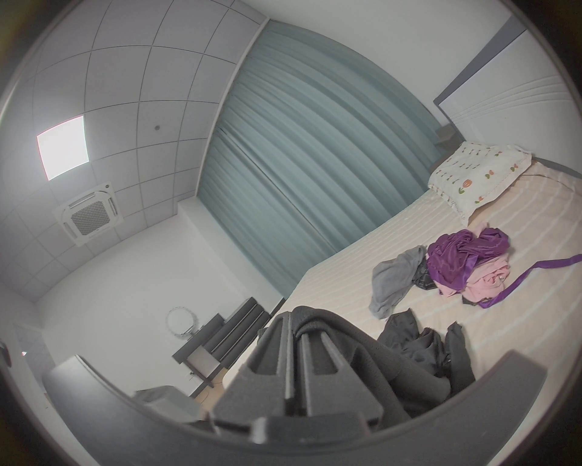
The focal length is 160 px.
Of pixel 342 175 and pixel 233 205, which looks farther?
pixel 233 205

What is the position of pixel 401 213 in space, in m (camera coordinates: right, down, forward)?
(0.856, -0.156, 1.055)

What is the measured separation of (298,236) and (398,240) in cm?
143.0

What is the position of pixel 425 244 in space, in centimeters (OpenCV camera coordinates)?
(60.7, 5.0, 57.1)

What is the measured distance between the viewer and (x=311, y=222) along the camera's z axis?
193.3 centimetres

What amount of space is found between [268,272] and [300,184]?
5.929ft

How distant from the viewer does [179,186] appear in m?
2.46

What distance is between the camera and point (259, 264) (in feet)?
9.56

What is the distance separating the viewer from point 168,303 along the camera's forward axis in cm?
212.3

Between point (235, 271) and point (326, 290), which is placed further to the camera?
point (235, 271)

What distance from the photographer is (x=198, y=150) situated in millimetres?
2143

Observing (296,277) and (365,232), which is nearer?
(365,232)

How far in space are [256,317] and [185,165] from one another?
2.87 m

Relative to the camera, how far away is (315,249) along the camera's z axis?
208.4 cm

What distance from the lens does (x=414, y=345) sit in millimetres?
275

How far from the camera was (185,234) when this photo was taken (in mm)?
2904

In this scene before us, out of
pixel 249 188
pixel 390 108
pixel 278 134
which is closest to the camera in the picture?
pixel 390 108

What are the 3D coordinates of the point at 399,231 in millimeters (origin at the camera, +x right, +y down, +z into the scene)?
(693, -11, 881)

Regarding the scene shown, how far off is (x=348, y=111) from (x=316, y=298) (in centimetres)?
163.0

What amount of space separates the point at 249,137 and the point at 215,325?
2764 mm

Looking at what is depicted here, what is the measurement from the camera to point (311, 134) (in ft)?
4.76

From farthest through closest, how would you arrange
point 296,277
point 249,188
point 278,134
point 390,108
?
point 296,277 → point 249,188 → point 278,134 → point 390,108

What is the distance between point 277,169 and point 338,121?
0.89m
